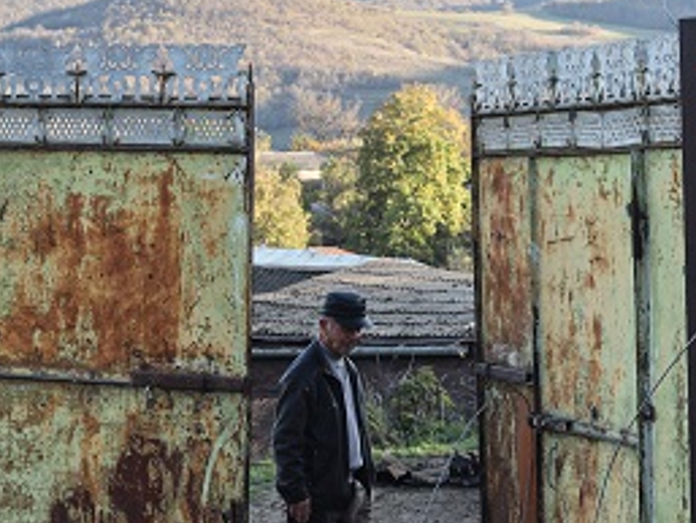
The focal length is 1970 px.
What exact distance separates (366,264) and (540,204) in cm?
2989

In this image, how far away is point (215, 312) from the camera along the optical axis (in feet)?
30.0

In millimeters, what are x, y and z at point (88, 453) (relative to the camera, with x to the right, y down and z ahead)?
(-1220, 900, 9300)

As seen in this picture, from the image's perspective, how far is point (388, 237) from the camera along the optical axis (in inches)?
2307

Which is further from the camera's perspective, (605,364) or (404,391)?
(404,391)

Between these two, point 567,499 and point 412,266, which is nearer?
point 567,499

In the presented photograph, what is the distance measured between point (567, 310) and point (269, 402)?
58.4ft

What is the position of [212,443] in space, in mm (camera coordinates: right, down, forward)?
(-622, 832, 9109)

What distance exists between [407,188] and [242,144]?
50.0 m

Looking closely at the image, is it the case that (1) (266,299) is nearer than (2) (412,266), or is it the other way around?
(1) (266,299)

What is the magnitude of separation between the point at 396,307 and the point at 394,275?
635 centimetres

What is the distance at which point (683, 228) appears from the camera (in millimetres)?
8171

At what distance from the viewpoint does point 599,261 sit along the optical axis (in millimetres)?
8882

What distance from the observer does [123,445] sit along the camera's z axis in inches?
364

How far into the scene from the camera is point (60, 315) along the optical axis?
30.6ft

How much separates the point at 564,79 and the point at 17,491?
3.23 meters

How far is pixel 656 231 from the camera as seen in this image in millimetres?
8414

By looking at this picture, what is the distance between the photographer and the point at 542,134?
30.9ft

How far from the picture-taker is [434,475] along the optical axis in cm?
1806

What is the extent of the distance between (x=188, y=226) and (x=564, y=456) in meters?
2.07

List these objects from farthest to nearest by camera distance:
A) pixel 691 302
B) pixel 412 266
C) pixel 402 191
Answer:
pixel 402 191, pixel 412 266, pixel 691 302

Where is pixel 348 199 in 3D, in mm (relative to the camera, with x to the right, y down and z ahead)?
(-1, -2104, 66426)

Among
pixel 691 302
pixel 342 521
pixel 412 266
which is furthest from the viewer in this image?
pixel 412 266
